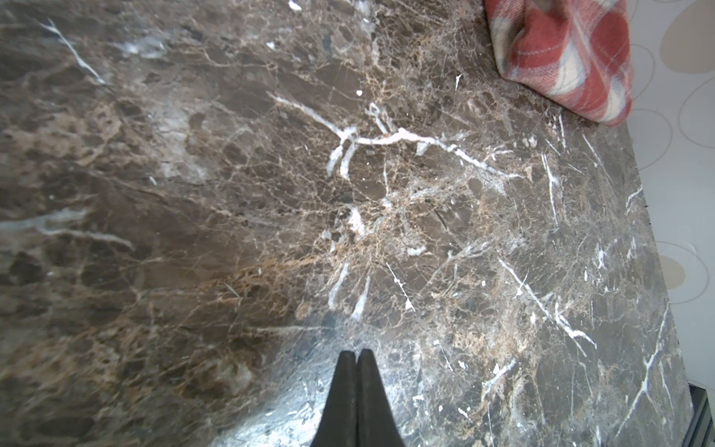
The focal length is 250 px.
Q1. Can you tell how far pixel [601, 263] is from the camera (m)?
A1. 0.292 m

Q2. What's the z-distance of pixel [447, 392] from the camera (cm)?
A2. 16.1 cm

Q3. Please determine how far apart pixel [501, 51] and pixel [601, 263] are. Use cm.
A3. 25.4 cm

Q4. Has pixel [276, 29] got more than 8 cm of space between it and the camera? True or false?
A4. true

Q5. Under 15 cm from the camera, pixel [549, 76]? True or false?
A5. false

